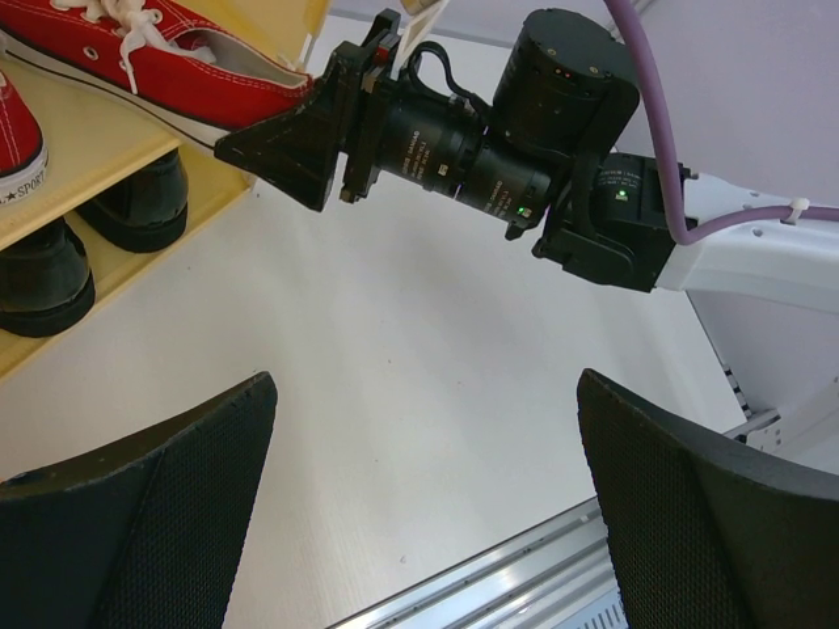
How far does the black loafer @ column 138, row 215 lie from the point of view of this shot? 41.6 cm
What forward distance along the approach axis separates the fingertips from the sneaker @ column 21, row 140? 16.3 cm
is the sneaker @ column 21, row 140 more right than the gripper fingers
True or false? false
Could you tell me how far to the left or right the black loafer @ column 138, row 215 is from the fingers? left 23.3 cm
